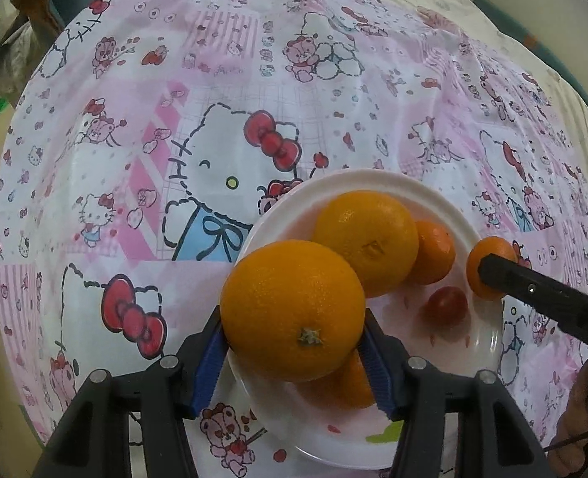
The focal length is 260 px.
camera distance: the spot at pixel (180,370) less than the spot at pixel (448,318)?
yep

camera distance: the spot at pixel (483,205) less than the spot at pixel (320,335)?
nope

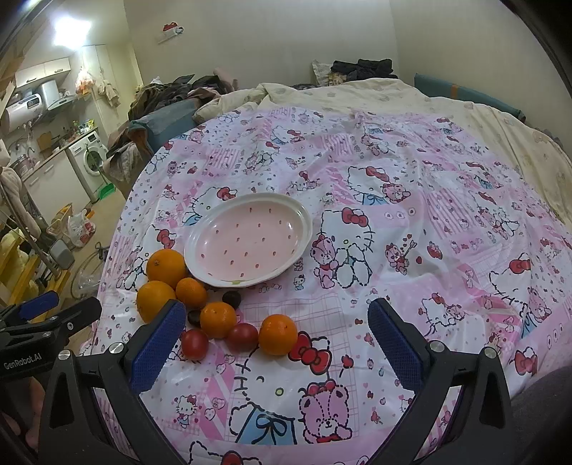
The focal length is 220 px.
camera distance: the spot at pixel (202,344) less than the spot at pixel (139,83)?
yep

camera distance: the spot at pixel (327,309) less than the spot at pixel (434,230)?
yep

